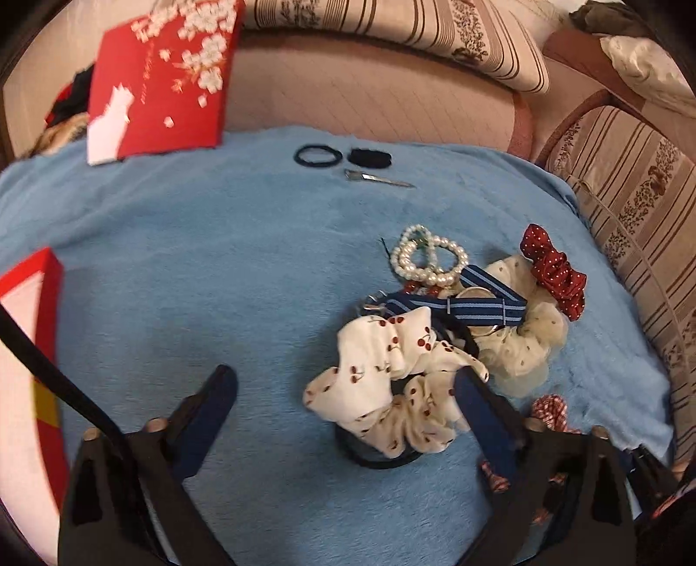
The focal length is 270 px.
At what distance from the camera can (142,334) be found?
0.135 m

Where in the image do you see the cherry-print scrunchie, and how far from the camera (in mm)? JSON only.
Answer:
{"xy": [383, 370], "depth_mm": 109}

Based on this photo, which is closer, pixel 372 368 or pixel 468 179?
pixel 372 368

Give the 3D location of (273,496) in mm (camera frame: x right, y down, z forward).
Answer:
(-37, 104, 104)

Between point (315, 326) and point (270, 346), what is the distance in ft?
0.101

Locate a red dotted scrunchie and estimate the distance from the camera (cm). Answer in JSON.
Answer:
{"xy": [553, 270], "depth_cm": 16.8}

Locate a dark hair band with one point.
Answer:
[373, 459]

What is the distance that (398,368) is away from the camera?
11.3 centimetres

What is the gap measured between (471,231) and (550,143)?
0.468m

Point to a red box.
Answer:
(160,82)

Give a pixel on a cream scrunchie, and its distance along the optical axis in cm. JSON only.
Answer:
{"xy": [522, 343], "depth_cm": 16.7}

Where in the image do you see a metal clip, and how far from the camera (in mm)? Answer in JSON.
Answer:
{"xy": [378, 178], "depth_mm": 276}

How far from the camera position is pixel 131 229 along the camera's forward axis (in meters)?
0.176

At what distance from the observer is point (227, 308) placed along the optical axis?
15.9 centimetres

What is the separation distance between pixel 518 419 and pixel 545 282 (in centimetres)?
15.4

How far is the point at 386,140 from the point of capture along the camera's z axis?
40.8cm

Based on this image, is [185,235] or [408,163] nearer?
[185,235]

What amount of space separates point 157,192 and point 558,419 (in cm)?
38.2

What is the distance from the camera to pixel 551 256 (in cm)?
16.7

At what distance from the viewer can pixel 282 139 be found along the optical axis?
32.0cm

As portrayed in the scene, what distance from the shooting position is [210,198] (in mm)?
213

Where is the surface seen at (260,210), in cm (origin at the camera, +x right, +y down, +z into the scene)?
(-7.4, -7.1, 21.4)

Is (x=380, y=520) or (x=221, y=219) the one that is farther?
(x=221, y=219)
